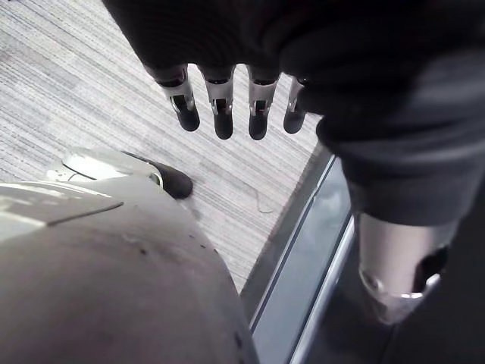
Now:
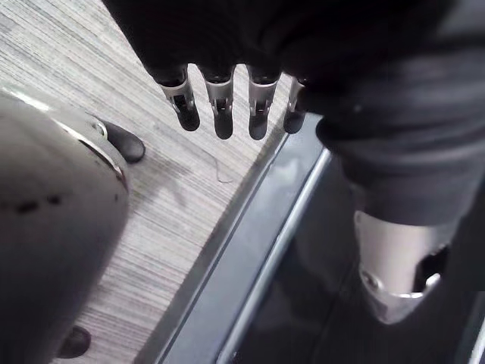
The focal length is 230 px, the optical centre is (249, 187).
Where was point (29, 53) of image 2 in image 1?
[92, 105]
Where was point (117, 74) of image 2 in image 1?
[167, 118]
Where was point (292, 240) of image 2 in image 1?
[342, 274]
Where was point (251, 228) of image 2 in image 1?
[300, 261]
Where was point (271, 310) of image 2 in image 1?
[325, 349]
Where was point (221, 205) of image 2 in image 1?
[263, 236]
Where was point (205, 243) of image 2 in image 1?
[249, 274]
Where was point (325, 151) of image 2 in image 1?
hidden
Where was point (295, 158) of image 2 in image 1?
[338, 189]
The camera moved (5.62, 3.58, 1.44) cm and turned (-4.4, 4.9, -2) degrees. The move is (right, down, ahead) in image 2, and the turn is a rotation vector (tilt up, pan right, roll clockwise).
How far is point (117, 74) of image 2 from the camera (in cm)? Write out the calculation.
In image 1: (167, 118)
Lens distortion: small
With the camera's turn undone = (167, 118) rotated by (4.4, -4.9, 2) degrees = (144, 92)
Disparity in x = 144 − 117 = 27 px
Pixels from centre = 144 − 249 = -105 px
Depth = (focal length × move right − pixels from centre × move ahead) / disparity = (230 × 5.62 − (-105) × 1.44) / 27 = (1292.6 − (-151.2)) / 27 = 1443.8 / 27 = 53.5 cm
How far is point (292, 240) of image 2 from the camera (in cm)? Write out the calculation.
In image 1: (342, 274)
Lens distortion: small
With the camera's turn undone = (342, 274) rotated by (4.4, -4.9, 2) degrees = (315, 255)
Disparity in x = 315 − 292 = 23 px
Pixels from centre = 315 − 249 = 66 px
Depth = (focal length × move right − pixels from centre × move ahead) / disparity = (230 × 5.62 − 66 × 1.44) / 23 = (1292.6 − 95.04) / 23 = 1197.56 / 23 = 52.1 cm
